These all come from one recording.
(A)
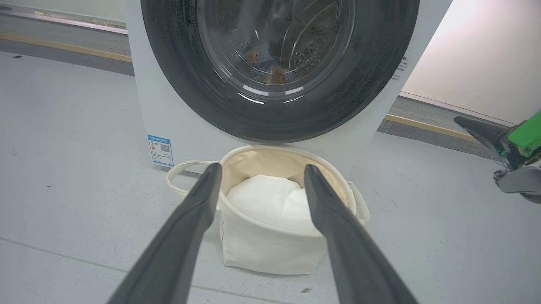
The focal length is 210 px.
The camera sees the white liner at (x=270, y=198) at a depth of 55.8 centimeters.
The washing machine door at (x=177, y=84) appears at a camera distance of 45.6 centimeters.
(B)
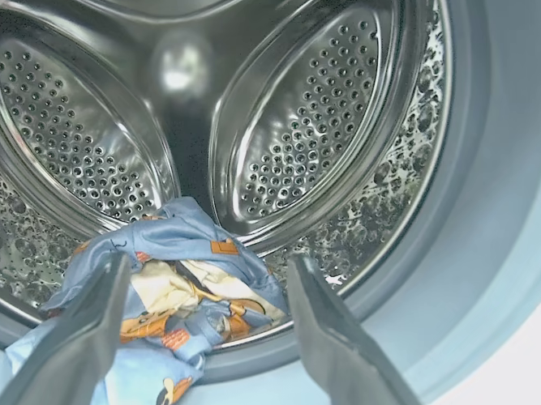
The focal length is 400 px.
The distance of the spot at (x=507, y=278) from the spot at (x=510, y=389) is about 7.3 centimeters.
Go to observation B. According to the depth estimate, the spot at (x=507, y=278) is 15.8 centimeters from the camera.
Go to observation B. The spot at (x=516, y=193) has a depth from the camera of 15.1 centimeters.
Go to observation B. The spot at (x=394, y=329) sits 19.2 centimeters from the camera.
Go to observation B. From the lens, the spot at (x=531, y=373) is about 18.8 centimeters away.
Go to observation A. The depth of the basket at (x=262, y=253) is 41.7 centimeters.
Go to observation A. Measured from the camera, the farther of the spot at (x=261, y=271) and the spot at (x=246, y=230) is the spot at (x=261, y=271).
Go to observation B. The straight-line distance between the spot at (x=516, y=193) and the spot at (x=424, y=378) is 8.6 centimeters.
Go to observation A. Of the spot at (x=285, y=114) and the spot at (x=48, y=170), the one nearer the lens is the spot at (x=285, y=114).
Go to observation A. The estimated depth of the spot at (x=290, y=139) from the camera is 51.0 centimeters.
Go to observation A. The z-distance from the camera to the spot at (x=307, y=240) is 38.2 centimeters.
